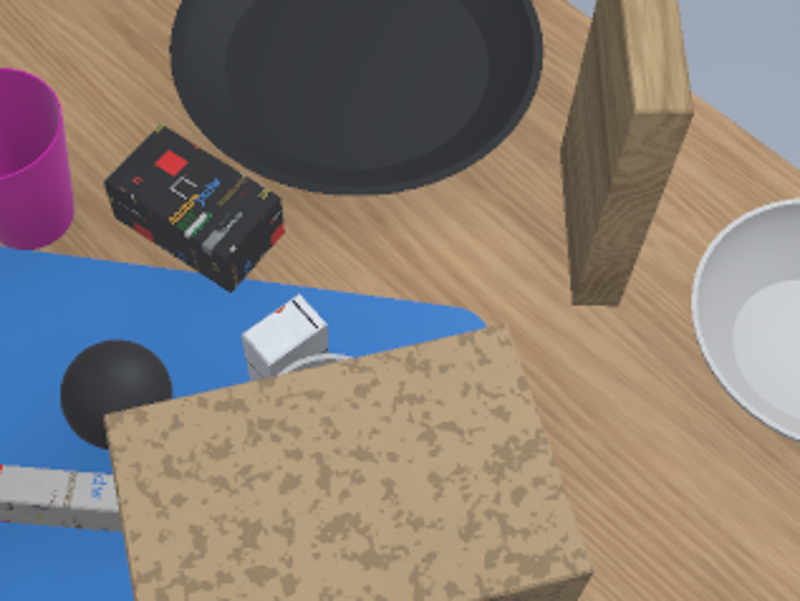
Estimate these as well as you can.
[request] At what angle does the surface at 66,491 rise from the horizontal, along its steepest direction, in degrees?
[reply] 1
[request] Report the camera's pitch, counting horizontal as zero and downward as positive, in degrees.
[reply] 60
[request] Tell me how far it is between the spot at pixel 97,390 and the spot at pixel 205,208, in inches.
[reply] 4
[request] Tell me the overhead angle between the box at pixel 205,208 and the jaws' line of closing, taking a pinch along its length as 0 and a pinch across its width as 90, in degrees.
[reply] 35
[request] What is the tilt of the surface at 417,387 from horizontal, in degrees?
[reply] 0
